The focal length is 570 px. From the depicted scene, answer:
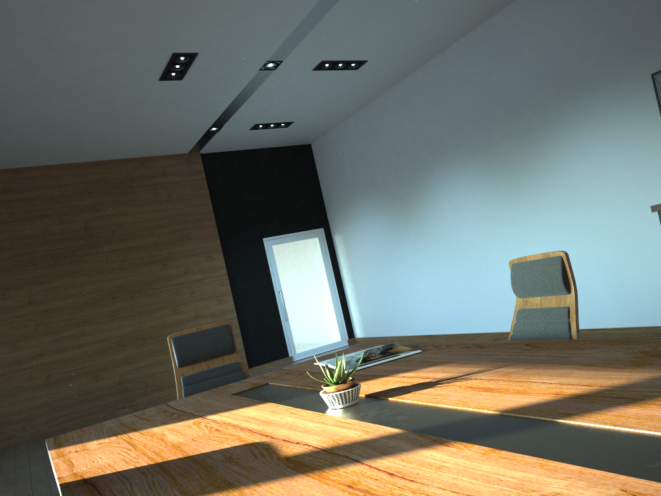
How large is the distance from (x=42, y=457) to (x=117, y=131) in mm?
4059

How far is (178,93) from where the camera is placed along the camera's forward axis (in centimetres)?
661

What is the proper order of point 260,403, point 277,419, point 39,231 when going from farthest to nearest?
1. point 39,231
2. point 260,403
3. point 277,419

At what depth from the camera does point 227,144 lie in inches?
362

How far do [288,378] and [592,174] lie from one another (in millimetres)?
4378

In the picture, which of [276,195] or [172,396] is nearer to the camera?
[172,396]

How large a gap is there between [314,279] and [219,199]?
2.16 metres

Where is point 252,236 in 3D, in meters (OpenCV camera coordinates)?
(-1.33, -0.65, 9.66)

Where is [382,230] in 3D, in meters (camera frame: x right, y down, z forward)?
(0.82, -0.69, 9.03)

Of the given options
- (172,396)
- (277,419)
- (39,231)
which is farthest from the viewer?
(172,396)

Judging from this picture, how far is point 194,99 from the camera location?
691 cm

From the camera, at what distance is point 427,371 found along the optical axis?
2212mm

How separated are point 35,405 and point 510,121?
7.11 metres

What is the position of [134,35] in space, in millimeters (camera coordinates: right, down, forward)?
(-1732, -2114, 5055)

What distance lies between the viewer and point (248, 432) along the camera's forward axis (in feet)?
6.13

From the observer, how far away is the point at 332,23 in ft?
18.7

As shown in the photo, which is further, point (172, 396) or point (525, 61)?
point (172, 396)

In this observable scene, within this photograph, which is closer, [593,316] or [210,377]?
[210,377]

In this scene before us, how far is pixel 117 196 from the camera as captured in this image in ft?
28.2

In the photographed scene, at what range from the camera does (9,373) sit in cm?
765

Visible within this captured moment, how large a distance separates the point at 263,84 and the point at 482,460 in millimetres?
6480

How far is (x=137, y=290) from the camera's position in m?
8.57

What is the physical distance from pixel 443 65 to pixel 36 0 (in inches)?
186
